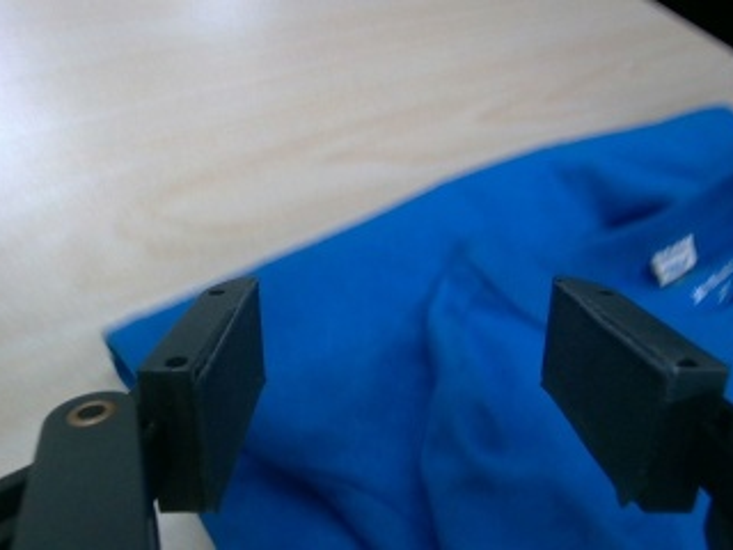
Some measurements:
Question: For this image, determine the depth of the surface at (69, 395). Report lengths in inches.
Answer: The surface at (69, 395) appears at a camera distance of 4.9 inches.

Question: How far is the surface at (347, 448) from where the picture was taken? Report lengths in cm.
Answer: Along the camera's viewing axis, the surface at (347, 448) is 11.5 centimeters out.

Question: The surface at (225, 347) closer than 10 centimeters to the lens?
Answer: Yes

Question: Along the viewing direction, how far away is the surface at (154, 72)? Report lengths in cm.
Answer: Looking through the camera, the surface at (154, 72) is about 21.1 centimeters away.

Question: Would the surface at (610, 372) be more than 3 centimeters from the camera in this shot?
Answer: Yes

